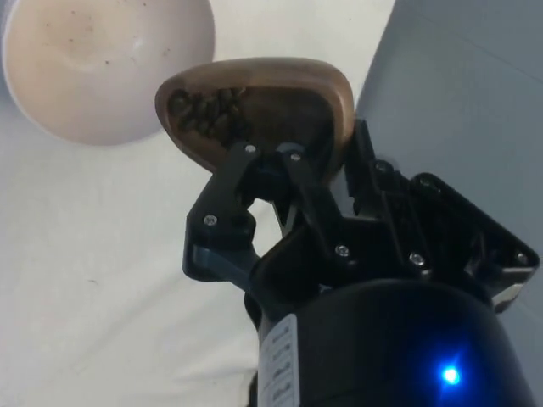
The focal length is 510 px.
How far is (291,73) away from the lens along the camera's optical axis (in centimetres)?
20.3

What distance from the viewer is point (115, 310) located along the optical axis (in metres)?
0.51

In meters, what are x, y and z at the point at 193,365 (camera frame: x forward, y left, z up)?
(0.683, 0.104, -0.202)

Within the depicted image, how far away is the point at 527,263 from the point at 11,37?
0.807 ft

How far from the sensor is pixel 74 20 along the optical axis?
1.021 ft

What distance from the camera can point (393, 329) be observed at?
110 millimetres

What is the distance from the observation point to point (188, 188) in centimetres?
45.7

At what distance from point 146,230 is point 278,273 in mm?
341

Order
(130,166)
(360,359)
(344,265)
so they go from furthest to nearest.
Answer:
(130,166) > (344,265) > (360,359)

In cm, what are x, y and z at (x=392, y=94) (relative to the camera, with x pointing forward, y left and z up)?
(100.5, -23.1, 23.0)

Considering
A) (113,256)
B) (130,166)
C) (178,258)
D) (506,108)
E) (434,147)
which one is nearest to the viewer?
(130,166)

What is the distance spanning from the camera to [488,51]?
831mm

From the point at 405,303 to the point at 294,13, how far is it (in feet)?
1.11

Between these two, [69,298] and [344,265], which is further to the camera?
[69,298]

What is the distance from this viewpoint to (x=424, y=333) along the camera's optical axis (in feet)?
0.36

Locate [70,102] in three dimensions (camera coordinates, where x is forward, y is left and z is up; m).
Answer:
(0.322, 0.125, 0.068)

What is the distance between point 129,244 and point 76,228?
0.187 feet

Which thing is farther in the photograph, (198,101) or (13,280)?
(13,280)

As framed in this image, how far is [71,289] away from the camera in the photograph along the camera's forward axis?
45.4 cm

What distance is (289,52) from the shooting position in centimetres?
42.6

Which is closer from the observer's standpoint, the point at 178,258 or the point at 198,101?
the point at 198,101

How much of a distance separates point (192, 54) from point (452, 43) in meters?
0.68

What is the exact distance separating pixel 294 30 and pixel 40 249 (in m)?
0.27
